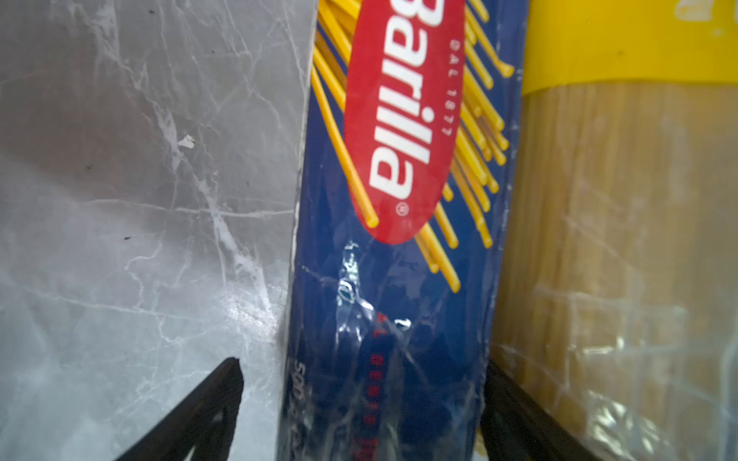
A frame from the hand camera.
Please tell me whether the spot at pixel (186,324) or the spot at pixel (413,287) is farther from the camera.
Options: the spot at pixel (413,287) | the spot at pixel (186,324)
the spot at pixel (186,324)
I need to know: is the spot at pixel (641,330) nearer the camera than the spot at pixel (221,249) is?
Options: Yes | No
Yes
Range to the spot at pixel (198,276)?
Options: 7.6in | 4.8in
4.8in
